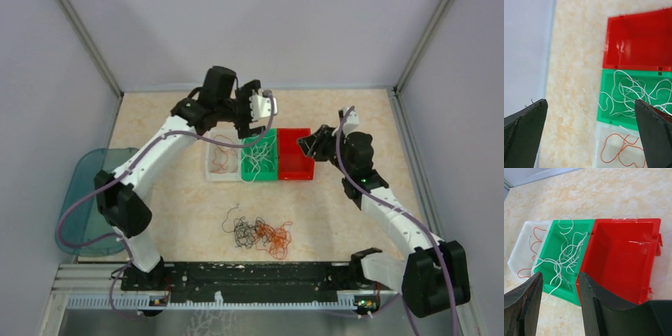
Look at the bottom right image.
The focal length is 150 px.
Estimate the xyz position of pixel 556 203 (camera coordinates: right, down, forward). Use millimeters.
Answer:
(-112, -175, 534)

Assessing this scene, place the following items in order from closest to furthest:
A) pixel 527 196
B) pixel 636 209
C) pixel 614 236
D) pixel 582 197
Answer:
1. pixel 614 236
2. pixel 636 209
3. pixel 582 197
4. pixel 527 196

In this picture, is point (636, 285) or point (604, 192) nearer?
point (636, 285)

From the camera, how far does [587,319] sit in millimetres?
101

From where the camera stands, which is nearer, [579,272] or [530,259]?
[579,272]

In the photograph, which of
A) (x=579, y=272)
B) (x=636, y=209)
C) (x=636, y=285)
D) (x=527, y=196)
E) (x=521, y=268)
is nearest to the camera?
(x=579, y=272)

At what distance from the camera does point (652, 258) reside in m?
0.246

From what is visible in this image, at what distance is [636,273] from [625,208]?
0.171m

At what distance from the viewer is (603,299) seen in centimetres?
8.0

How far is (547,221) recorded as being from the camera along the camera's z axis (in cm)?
39.4

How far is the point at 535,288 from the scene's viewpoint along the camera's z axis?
104 mm

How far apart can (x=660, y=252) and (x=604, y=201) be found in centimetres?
21.1

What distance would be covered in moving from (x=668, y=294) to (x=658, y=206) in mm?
191

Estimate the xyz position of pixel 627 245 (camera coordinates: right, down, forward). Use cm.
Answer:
(8.5, -1.5, 35.5)

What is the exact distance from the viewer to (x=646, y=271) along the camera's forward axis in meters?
0.243

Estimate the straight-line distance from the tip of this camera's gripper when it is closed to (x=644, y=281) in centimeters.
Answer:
14.4

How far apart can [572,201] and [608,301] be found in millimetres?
466

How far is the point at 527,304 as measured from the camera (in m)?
0.081

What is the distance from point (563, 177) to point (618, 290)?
472 millimetres

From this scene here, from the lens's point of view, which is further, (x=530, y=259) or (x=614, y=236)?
(x=530, y=259)

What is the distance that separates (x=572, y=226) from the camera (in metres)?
0.355

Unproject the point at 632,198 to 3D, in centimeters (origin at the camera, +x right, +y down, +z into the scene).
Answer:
(10.9, -13.6, 40.0)

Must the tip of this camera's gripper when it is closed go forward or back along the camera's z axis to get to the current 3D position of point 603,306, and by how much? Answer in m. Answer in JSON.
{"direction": "back", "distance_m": 0.080}

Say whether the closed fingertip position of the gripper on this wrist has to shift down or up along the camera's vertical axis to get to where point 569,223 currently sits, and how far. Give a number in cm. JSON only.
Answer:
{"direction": "up", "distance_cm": 8.8}

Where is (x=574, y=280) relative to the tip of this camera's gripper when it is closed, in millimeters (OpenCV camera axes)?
(1, 34, 143)

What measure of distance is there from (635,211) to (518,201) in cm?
55.6

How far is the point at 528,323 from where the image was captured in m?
0.082
